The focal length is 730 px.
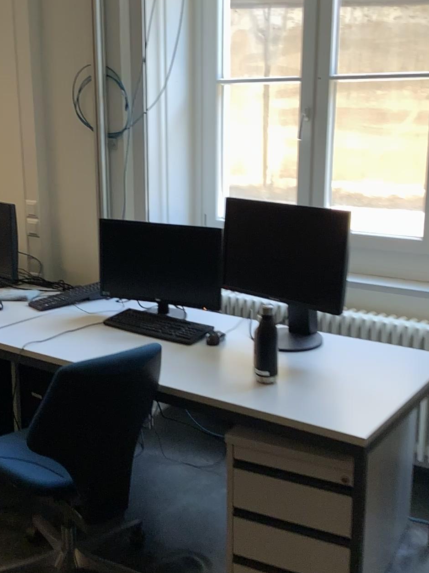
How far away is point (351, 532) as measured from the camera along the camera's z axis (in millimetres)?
2159

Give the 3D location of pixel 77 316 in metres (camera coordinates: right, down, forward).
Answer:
(-0.57, 0.13, 3.03)

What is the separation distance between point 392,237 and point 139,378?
5.38 feet

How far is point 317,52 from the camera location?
333cm

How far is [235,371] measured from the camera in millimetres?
2423

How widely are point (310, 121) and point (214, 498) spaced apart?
69.0 inches

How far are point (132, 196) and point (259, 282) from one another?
41.1 inches

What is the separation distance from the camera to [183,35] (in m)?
3.65

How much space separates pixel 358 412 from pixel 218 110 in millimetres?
2252

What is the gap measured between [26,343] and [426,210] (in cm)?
180

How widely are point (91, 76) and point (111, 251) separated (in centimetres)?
83

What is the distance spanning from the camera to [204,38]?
3731 mm

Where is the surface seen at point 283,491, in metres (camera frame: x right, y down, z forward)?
(0.21, 0.62, 2.22)

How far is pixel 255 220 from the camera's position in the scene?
2708mm

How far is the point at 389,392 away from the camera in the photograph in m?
2.31

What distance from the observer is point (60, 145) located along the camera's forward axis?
11.9 feet

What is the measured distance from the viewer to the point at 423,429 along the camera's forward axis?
280cm

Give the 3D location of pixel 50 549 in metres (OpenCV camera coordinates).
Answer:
(-0.55, 0.87, 2.43)
